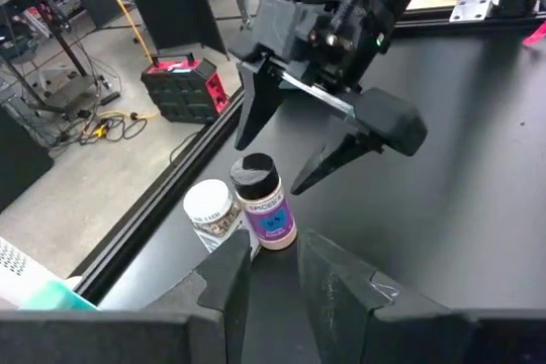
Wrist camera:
**Question:** To bring the white cap at x=208, y=197 within the gripper's grasp, should the gripper travel toward the camera image's right side?
**Answer:** no

**Question:** If the gripper was sweeping rightward in the camera view to line up with the white cap at x=208, y=197 and stopped now, which describes its error, overshot or stopped short?
**Answer:** overshot

